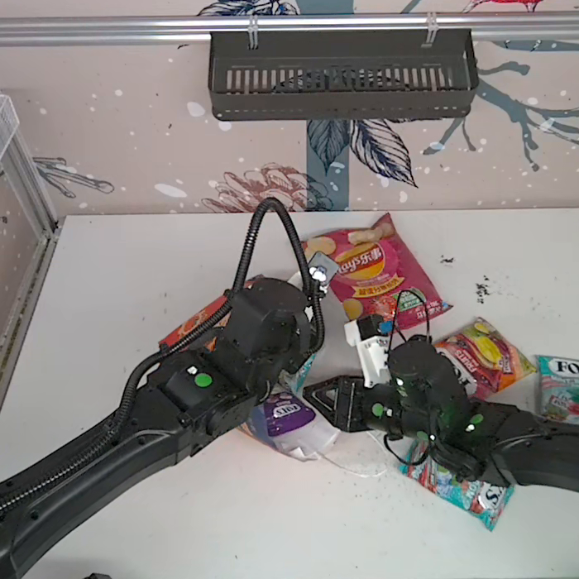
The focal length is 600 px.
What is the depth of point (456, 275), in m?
1.14
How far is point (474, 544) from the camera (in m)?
0.84
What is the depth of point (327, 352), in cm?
92.8
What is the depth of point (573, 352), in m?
1.03
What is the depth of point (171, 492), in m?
0.88
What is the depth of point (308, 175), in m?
1.21
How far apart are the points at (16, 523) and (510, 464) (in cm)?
44.6
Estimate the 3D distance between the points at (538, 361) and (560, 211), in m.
0.39
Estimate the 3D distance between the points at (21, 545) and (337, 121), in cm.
87.4
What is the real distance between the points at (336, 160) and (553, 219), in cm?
45.6
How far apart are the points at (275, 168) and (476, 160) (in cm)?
39.6
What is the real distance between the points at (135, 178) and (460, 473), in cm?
85.2
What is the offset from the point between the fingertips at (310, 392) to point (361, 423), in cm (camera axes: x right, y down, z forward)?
6.3, 2.2, -7.9
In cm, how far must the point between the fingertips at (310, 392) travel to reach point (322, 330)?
16.8
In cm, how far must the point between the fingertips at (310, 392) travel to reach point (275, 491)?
17.5
